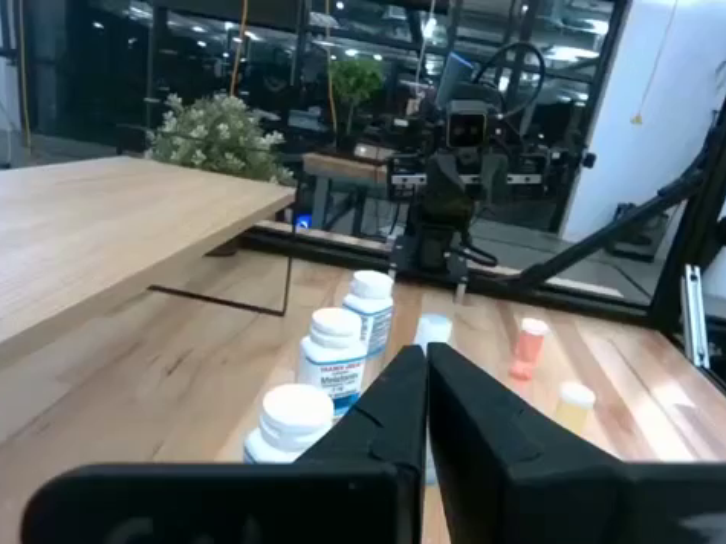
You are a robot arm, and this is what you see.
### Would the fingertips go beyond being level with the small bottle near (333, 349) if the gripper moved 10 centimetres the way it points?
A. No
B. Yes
A.

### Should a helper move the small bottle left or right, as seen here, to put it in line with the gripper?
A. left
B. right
B.

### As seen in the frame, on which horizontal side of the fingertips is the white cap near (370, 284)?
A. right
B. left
B.

